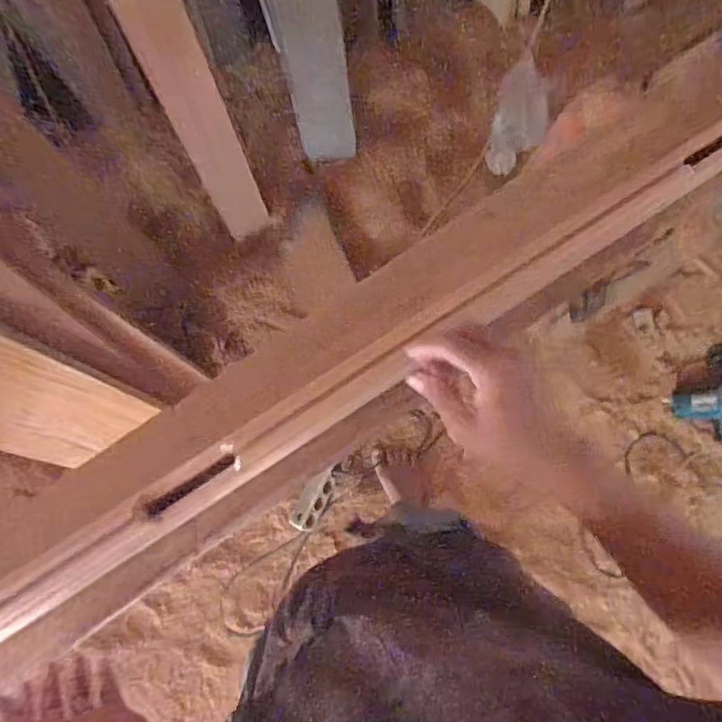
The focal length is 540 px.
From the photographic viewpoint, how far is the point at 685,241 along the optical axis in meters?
1.305

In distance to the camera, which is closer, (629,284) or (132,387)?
(132,387)

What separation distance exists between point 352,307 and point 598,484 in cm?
77.1

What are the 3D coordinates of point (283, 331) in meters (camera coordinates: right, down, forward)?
(-0.175, -0.064, 1.317)

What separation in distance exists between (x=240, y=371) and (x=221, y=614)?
0.561m

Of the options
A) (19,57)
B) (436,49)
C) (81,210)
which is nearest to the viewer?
(19,57)

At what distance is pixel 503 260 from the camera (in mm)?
1410

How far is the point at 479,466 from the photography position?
128.1cm

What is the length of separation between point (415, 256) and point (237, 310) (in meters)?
0.464

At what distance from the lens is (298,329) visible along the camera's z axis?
133.8 cm

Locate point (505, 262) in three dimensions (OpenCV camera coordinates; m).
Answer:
(0.384, -0.255, 1.410)

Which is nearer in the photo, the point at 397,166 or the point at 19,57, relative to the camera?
the point at 19,57

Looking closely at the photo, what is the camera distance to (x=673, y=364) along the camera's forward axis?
1309 millimetres

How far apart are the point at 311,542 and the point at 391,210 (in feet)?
2.686

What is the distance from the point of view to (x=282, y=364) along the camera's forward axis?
1327 millimetres

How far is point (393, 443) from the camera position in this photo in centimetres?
129.7

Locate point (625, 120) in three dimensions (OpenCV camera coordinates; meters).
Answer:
(0.652, -0.585, 1.311)

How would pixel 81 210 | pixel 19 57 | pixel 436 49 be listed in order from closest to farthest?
pixel 19 57, pixel 81 210, pixel 436 49

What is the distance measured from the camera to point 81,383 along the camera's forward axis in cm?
96.7

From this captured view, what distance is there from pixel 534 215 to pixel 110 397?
41.19 inches

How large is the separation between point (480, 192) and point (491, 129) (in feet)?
0.461

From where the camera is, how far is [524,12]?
1288 millimetres

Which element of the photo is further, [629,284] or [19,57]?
[629,284]
